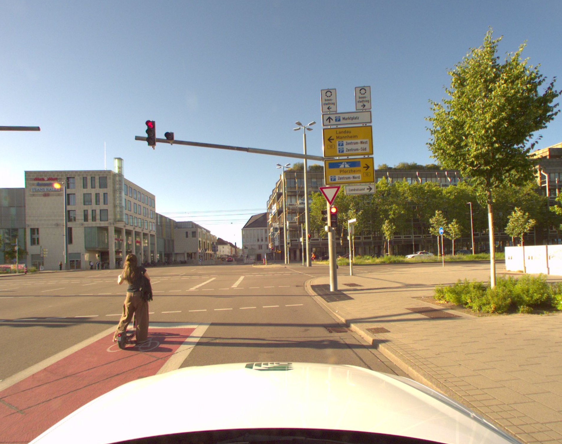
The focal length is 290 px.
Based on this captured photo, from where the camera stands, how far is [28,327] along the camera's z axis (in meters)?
5.83

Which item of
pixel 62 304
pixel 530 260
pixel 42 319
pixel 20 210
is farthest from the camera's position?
pixel 20 210

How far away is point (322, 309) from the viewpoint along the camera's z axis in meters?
7.71

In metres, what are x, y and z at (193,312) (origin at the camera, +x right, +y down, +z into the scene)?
(-2.35, 2.39, 7.33)

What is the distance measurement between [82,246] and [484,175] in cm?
6962

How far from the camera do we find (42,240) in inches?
2265

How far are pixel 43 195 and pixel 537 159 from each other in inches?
2996

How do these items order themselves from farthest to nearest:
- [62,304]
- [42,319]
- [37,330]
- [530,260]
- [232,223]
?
[232,223] > [530,260] > [62,304] > [42,319] > [37,330]

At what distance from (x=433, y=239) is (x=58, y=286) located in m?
73.8

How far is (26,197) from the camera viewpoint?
5818 cm

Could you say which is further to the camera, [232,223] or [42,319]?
[232,223]

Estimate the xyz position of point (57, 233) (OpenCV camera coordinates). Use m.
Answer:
(-47.21, 2.47, 58.12)

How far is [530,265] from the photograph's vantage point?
15547mm

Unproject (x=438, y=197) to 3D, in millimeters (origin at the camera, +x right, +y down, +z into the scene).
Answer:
(32250, -4659, 62333)

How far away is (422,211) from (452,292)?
2303 inches

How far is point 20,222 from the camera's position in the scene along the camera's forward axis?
5758cm

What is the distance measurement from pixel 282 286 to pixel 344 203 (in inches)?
1827

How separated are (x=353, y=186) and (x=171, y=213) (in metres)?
27.0

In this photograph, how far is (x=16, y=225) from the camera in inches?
2258

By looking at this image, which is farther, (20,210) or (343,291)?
(20,210)

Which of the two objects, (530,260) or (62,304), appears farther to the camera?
(530,260)

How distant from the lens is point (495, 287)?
7.41 metres

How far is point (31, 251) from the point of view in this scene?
187 ft
